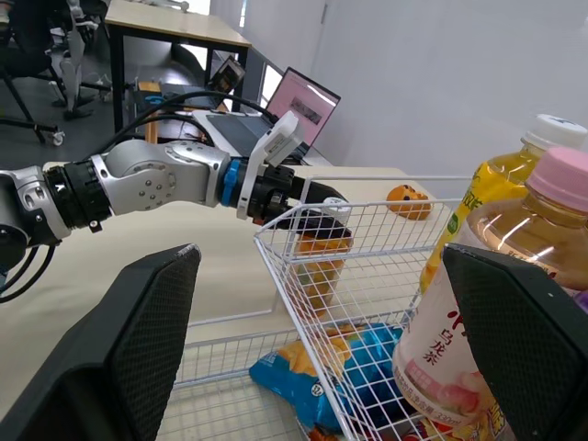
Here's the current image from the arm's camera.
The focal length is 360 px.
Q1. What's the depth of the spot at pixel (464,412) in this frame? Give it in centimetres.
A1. Roughly 18.6cm.

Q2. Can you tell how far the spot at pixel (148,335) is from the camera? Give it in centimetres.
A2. Looks like 6.7cm.

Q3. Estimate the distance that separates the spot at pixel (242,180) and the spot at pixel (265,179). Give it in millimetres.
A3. Close to 22mm.

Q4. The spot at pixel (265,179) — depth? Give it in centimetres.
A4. Maybe 35.4cm.

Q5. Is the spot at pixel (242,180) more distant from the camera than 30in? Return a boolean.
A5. false

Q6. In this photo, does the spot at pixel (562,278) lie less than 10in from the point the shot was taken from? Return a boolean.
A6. true

